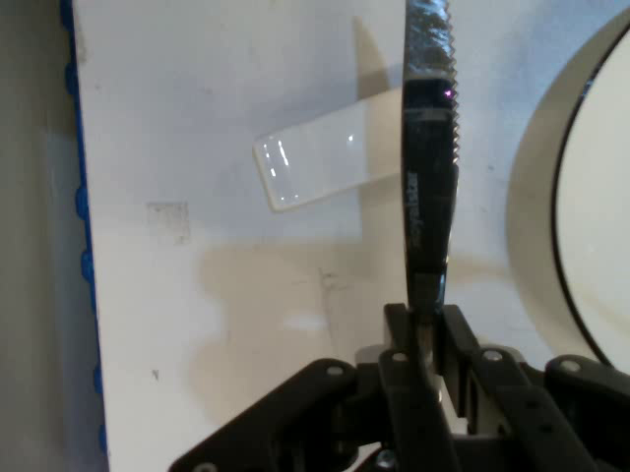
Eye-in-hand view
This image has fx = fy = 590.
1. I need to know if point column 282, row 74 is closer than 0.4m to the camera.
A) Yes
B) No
A
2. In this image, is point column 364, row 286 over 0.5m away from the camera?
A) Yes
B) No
B
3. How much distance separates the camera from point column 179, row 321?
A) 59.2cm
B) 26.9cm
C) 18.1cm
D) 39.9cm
B
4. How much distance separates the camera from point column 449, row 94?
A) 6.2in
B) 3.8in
A
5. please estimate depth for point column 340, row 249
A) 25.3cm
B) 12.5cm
A
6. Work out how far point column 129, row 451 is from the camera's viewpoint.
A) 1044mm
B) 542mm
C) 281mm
C
